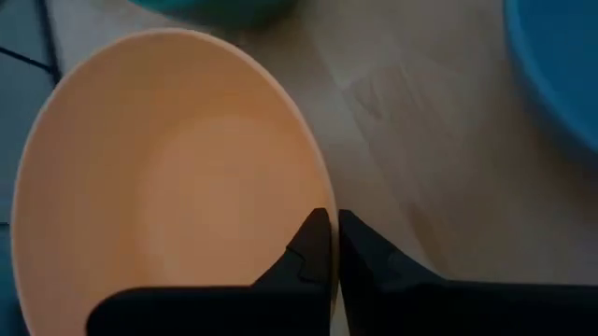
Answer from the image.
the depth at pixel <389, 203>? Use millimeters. Its depth is about 178 mm.
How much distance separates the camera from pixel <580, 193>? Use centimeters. Estimated at 14.2 cm.
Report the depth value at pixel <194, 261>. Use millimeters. Somewhere near 151 mm.
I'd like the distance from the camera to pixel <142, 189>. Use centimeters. 15.7 cm or so.
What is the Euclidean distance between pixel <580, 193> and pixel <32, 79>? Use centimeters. I get 53.6 cm.
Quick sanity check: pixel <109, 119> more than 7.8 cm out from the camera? yes
